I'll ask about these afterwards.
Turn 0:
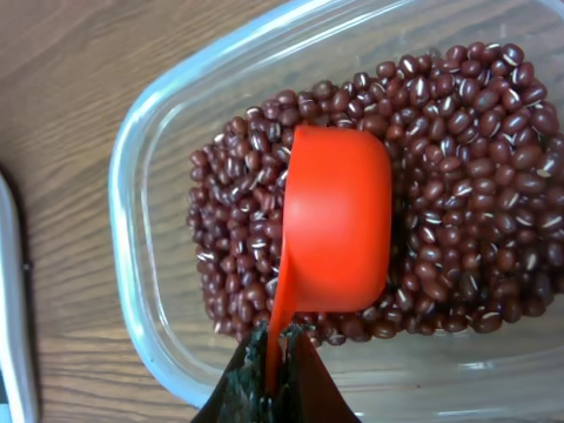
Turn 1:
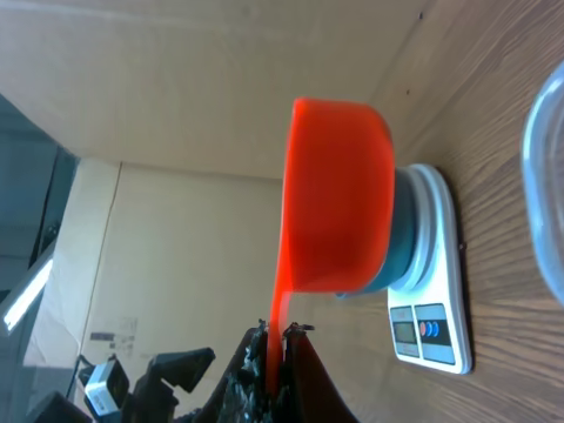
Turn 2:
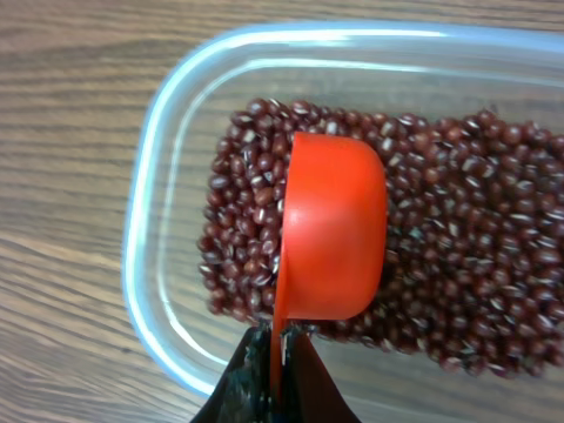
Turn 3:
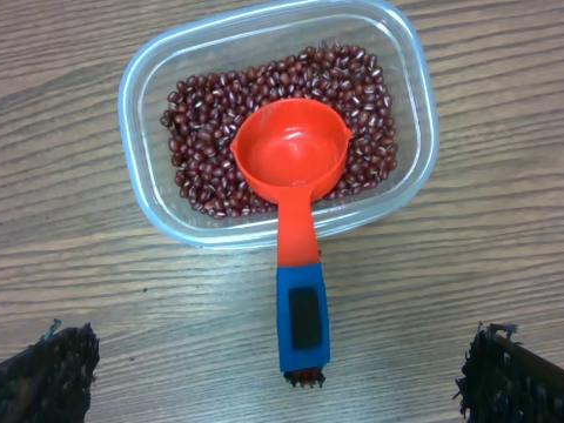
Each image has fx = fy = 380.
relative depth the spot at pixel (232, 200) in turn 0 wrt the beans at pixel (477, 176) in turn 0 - 0.033 m
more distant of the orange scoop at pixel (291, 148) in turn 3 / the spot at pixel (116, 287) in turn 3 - The spot at pixel (116, 287) in turn 3
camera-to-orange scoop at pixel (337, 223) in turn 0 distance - 0.102 m
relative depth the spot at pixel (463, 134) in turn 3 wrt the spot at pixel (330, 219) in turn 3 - 0.066 m
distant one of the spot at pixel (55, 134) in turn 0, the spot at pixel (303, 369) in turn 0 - The spot at pixel (55, 134) in turn 0
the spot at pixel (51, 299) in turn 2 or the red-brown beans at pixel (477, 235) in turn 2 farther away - The spot at pixel (51, 299) in turn 2
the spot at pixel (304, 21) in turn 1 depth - 0.529 m
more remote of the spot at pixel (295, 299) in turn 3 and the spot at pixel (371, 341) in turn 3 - The spot at pixel (371, 341) in turn 3
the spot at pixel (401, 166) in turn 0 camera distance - 0.125 m
